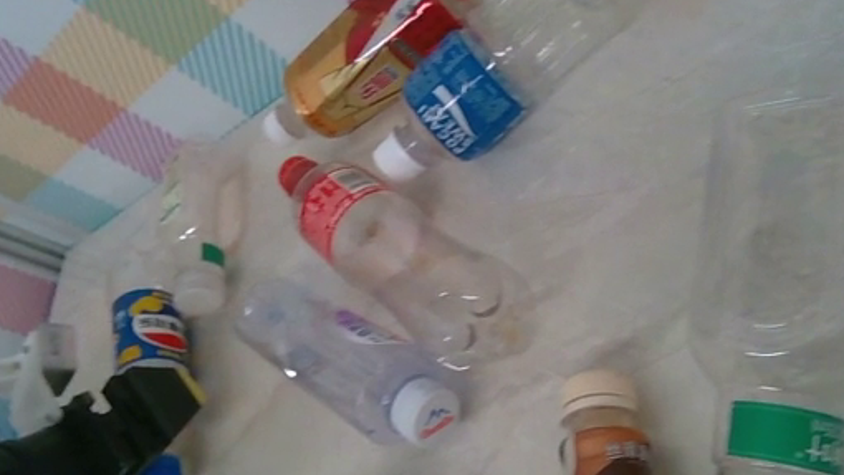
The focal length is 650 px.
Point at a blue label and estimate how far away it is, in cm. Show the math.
Pixel: (460, 98)
Endpoints: (424, 58), (503, 136)
Size in the image = sqrt((503 - 424)**2 + (136 - 58)**2) = 111 px
Real size ~ 6.3 cm
Distance from the camera = focal length * real size / size in the image = 650 * 6.3 / 111 = 36.9 cm
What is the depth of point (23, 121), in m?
0.671
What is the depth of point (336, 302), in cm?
45.4
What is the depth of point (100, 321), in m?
0.711
